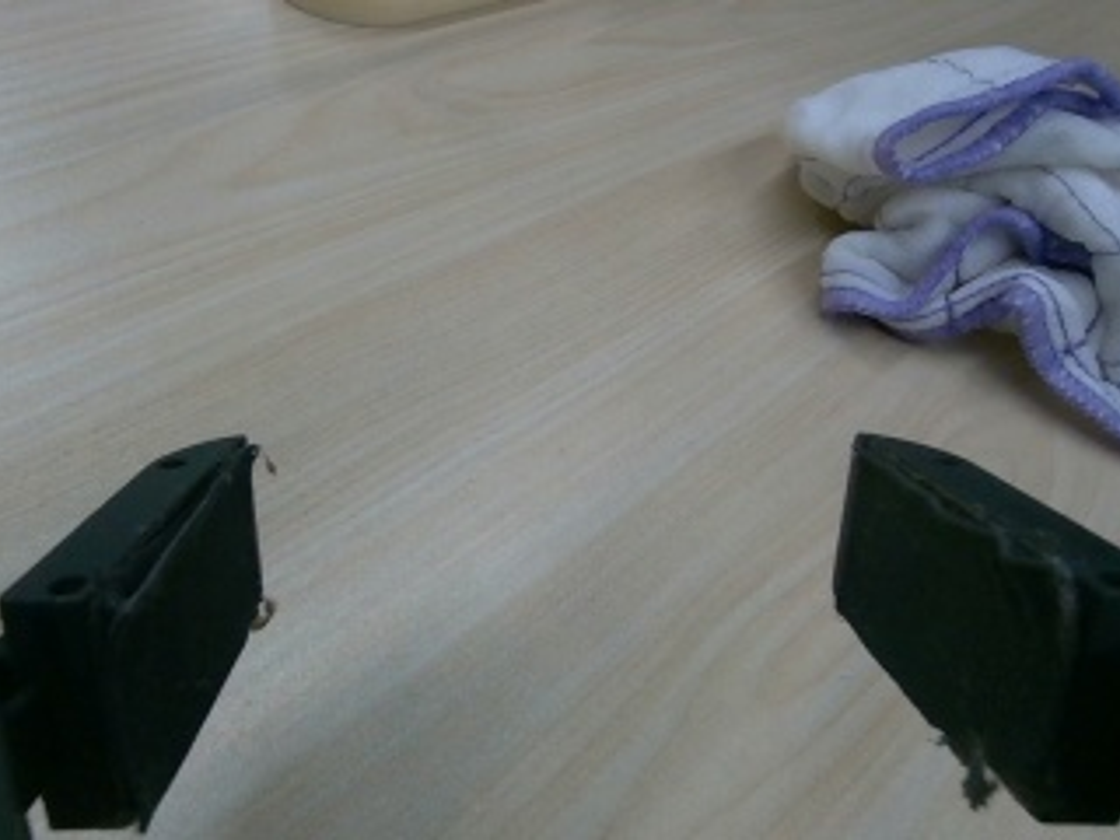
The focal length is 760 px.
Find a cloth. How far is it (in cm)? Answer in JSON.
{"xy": [1027, 211], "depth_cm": 19.7}
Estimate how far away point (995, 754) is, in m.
0.070
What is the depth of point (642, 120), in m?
0.258
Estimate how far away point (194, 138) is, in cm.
21.1
